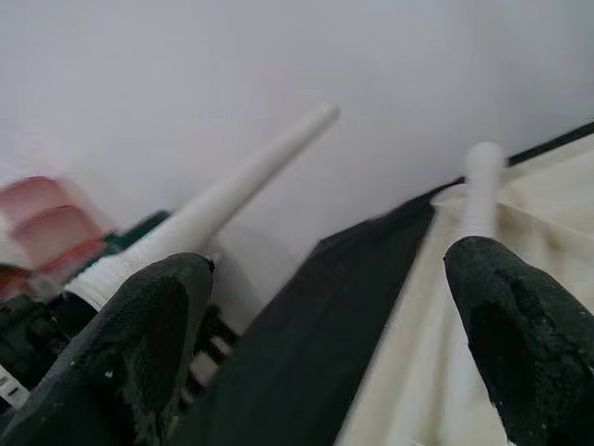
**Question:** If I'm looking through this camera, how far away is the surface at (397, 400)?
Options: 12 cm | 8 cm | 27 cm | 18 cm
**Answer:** 27 cm

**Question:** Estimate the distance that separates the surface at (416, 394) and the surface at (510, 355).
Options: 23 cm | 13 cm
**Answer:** 23 cm

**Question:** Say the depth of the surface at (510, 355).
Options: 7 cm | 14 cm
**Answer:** 7 cm

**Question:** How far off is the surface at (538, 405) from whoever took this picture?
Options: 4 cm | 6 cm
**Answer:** 6 cm

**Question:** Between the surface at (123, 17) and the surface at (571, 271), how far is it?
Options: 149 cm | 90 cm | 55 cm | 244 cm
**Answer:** 90 cm

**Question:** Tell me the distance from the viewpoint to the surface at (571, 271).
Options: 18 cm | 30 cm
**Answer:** 30 cm

